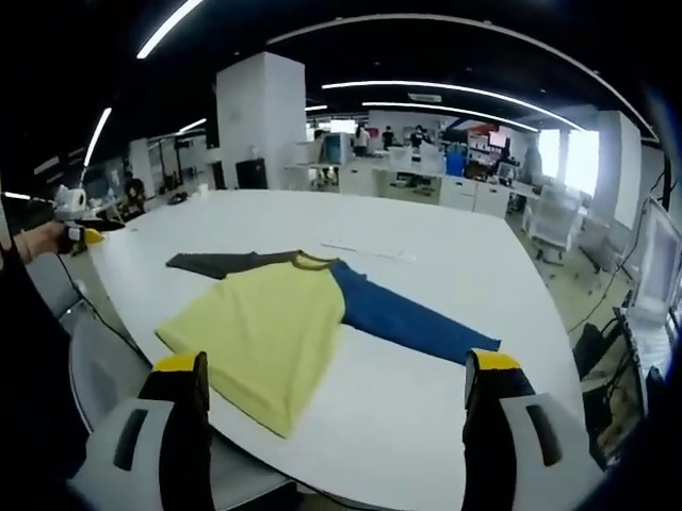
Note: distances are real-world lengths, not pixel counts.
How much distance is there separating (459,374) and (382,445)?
6.79 inches

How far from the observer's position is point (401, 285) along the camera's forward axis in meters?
0.52

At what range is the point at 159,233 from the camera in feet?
2.94

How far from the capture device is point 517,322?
36.3 cm

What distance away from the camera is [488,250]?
25.33 inches

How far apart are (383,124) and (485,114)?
122.66 inches

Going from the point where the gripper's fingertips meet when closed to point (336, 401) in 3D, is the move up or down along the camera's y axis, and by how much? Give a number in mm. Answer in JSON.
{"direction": "down", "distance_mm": 154}

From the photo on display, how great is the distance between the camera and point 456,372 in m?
0.30

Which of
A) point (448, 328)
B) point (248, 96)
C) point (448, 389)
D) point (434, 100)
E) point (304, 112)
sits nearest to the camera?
point (448, 389)

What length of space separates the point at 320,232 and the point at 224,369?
56.8cm

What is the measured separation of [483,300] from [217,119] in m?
3.96

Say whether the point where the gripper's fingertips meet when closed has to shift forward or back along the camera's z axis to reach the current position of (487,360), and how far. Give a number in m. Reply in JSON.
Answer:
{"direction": "back", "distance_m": 0.048}

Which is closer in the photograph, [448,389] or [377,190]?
[448,389]

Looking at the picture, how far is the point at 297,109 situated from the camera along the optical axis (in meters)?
3.02

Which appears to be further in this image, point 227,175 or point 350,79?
point 350,79

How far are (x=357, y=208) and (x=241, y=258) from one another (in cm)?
58.4

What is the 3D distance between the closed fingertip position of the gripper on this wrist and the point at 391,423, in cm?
21.4

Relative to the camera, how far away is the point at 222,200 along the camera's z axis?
1327 millimetres

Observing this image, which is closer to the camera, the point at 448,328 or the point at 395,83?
the point at 448,328

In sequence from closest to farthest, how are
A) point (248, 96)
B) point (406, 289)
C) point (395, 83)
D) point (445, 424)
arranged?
point (445, 424), point (406, 289), point (248, 96), point (395, 83)

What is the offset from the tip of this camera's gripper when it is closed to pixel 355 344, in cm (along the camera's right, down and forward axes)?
(2.2, 9.9, 24.5)

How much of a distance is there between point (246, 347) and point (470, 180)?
7.912ft

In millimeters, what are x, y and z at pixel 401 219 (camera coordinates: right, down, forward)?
(265, -149, 888)

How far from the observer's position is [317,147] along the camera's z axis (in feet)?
8.97

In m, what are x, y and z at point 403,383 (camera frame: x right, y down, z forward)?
(0.103, 0.195, 0.295)

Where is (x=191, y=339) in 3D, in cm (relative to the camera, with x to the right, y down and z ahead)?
(-28.9, 16.5, 36.1)

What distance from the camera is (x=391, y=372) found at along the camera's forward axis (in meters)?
0.32
